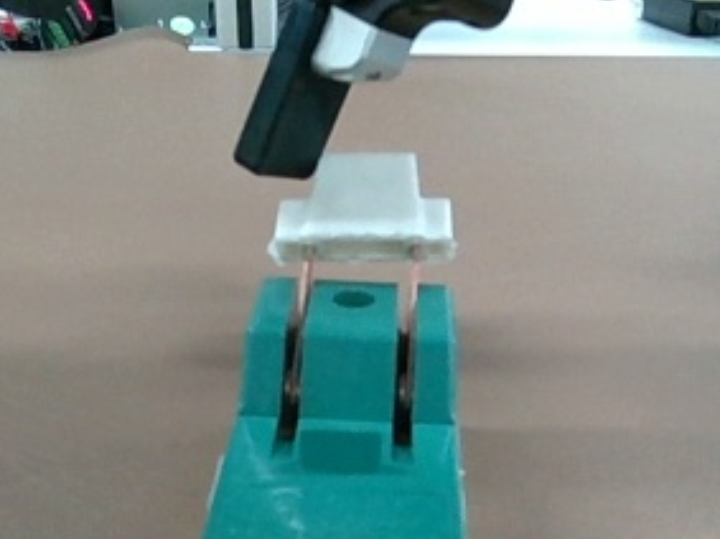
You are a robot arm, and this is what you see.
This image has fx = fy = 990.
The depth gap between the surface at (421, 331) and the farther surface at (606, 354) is 92 mm.
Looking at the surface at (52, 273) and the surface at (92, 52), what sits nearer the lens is the surface at (52, 273).
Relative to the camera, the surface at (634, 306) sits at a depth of 320 mm.
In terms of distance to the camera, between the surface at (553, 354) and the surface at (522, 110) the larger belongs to the surface at (522, 110).
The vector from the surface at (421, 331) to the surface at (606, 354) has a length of 111 mm.
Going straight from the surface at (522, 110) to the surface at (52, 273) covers 318 mm.
